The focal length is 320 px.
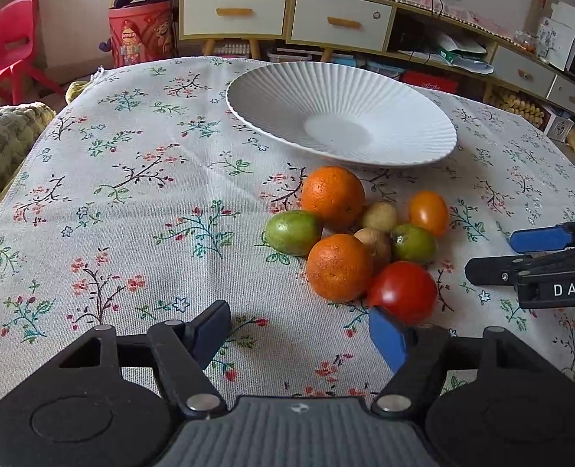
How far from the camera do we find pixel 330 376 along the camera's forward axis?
0.14 metres

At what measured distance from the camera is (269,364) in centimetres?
14.6

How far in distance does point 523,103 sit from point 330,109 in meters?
1.58

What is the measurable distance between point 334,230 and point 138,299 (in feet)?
0.42

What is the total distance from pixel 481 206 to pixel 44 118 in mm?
506

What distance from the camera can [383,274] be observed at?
16.4cm

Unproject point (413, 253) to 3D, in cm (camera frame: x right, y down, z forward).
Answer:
(7.6, 1.2, 18.6)

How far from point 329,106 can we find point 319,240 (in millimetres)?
195

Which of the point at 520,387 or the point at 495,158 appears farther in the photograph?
the point at 495,158

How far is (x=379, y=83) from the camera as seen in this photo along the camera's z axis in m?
0.33

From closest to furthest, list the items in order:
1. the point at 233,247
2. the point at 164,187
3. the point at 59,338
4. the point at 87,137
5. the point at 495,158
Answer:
1. the point at 59,338
2. the point at 233,247
3. the point at 164,187
4. the point at 87,137
5. the point at 495,158

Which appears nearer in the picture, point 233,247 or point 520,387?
point 520,387

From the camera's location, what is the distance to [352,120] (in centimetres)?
31.5

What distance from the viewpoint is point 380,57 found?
1158 mm

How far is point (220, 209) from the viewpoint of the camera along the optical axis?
211mm

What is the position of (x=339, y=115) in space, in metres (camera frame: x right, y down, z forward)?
(0.053, -0.123, 0.318)

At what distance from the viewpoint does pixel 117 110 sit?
0.29 meters

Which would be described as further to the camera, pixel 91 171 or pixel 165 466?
pixel 91 171

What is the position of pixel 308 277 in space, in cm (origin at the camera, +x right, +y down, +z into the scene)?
(1.1, 2.3, 17.0)

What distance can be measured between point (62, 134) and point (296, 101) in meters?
0.24

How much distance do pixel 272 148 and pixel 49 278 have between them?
19.9cm

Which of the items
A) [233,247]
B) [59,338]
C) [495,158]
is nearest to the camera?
[59,338]

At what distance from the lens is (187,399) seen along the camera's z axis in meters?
0.06
